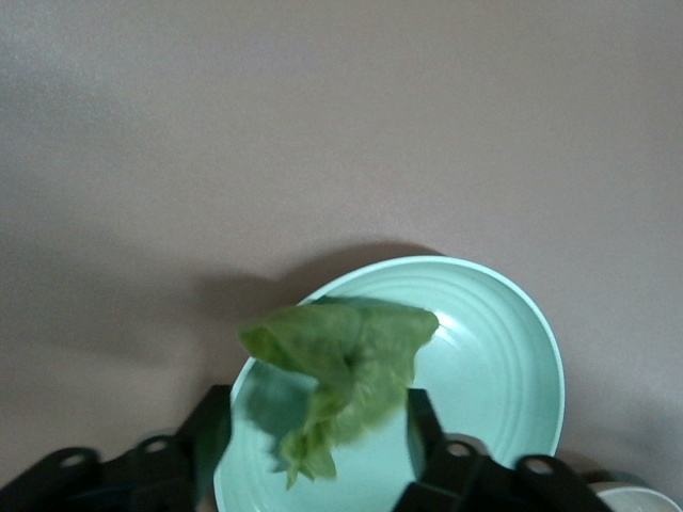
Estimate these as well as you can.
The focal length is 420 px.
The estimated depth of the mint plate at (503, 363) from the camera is 23 centimetres.
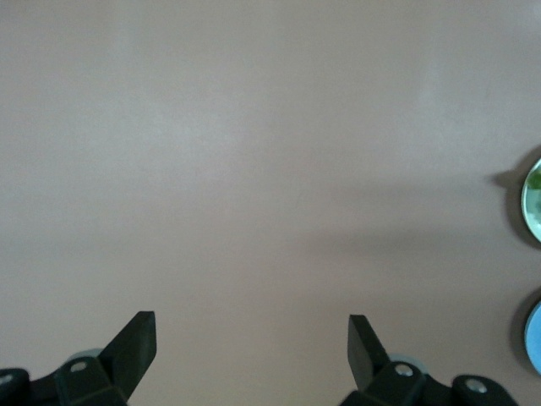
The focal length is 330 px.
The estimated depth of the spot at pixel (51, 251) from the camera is 59 centimetres.
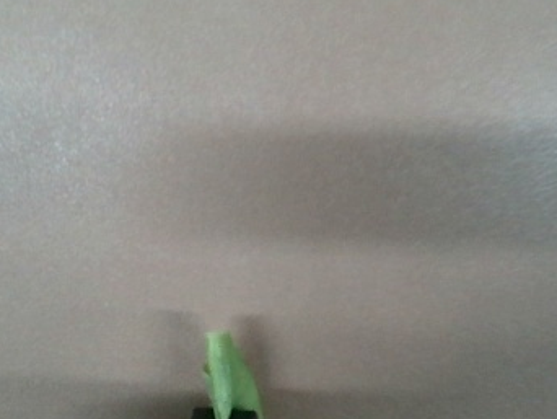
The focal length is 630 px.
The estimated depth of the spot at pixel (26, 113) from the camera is 16 centimetres.
